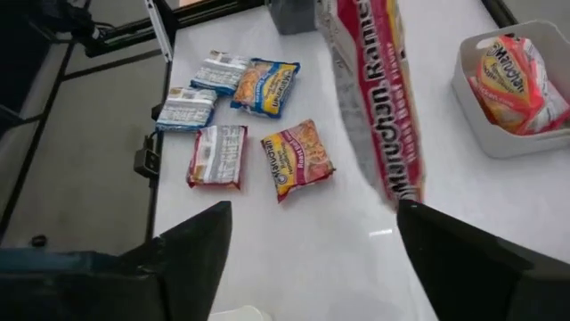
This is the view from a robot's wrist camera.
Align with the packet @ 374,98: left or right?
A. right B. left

A

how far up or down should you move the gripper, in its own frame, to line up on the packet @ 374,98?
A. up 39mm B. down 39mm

A

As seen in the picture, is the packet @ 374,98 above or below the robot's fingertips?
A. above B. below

A

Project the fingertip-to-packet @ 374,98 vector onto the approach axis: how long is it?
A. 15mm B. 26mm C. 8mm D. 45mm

B

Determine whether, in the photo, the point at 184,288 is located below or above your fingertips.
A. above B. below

B

